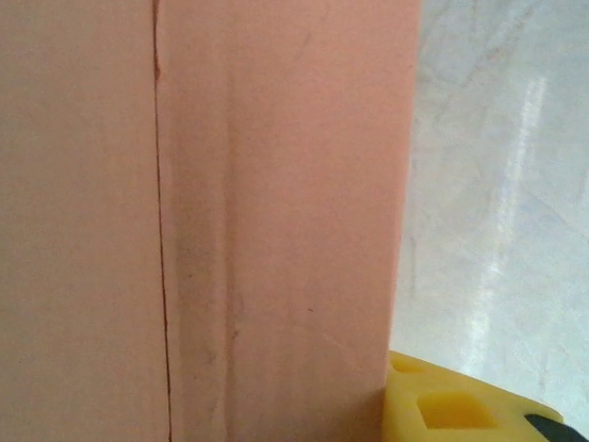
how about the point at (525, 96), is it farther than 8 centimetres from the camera yes
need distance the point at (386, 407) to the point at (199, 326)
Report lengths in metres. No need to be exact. 0.03 metres
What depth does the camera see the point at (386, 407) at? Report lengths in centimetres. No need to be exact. 7 centimetres
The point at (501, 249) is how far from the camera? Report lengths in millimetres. 189 millimetres
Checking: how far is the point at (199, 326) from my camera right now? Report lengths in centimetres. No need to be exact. 6 centimetres
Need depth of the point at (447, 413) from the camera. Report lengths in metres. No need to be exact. 0.07 metres
